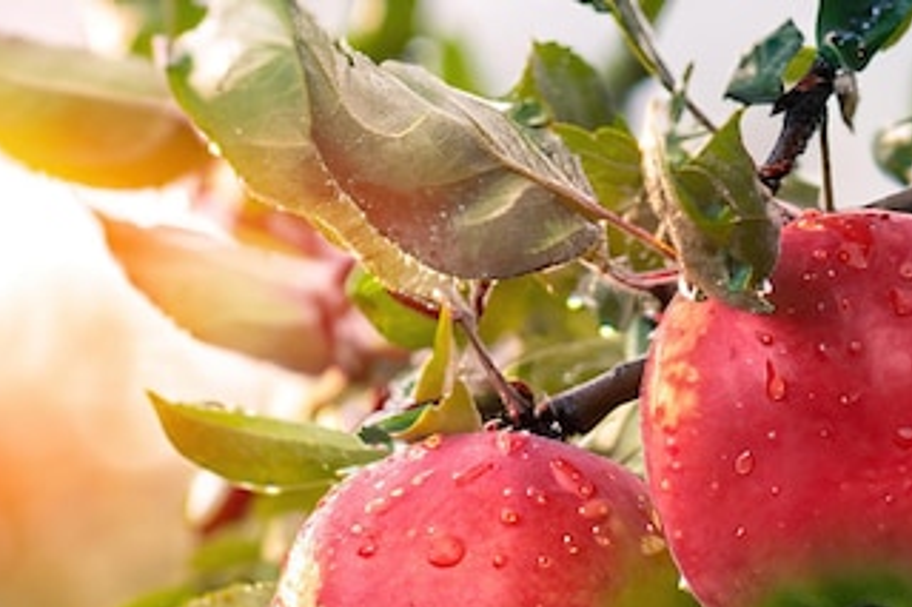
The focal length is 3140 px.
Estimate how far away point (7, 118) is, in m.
0.707
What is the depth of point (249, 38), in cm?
43.7
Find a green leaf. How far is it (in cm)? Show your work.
Location: (443, 166)
Endpoints: (300, 66), (579, 255)
Size in the image = √((579 - 300)² + (255 - 66)²) = 337 px
True size ≈ 5.0 cm
Depth = focal length · true size / size in the image = 3140 · 5.0 / 337 = 46.6 cm
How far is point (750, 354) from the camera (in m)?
0.468
